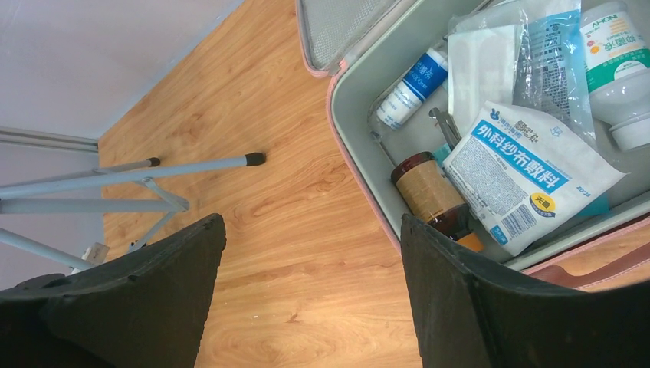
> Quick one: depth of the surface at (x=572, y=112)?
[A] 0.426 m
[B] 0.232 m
B
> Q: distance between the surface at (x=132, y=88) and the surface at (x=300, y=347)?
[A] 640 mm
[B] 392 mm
A
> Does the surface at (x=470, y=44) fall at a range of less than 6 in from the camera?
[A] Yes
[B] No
B
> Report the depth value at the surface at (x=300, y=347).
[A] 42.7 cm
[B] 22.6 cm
A
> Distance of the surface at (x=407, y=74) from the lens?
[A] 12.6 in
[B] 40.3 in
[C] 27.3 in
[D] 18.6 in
A
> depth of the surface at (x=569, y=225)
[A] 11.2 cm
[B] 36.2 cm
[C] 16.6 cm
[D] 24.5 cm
D
